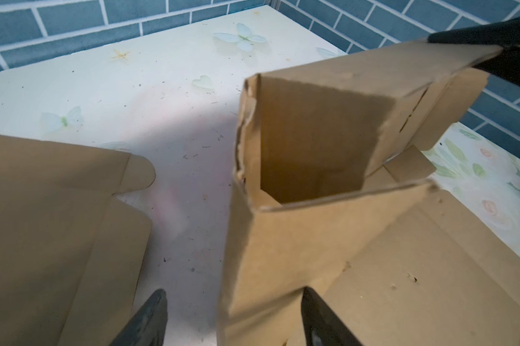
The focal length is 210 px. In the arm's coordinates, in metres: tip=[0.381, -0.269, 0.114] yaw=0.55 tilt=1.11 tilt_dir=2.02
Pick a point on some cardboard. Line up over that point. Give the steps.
Cardboard: at (42, 243)
Where the gripper would land: (205, 318)
Error right in the image: about -0.141 m
Error up in the image: about 0.049 m
Image right, in the arm's axes = (cos(yaw), sin(yaw)) = (cos(0.55), sin(0.55)) = (0.853, 0.523)
Image up, in the arm's axes = (-sin(yaw), cos(yaw)) = (-0.523, 0.853)
Move = error right * image right + error up * image up = -0.141 * (0.853, 0.523) + 0.049 * (-0.523, 0.853) = (-0.146, -0.032) m
Goal = tip + move = (0.381, -0.269) + (-0.146, -0.032) = (0.235, -0.301) m
Length of the move = sqrt((-0.146)^2 + (-0.032)^2) = 0.149 m
Lined up before the move (within 0.02 m)? 0.149 >= 0.02, so no
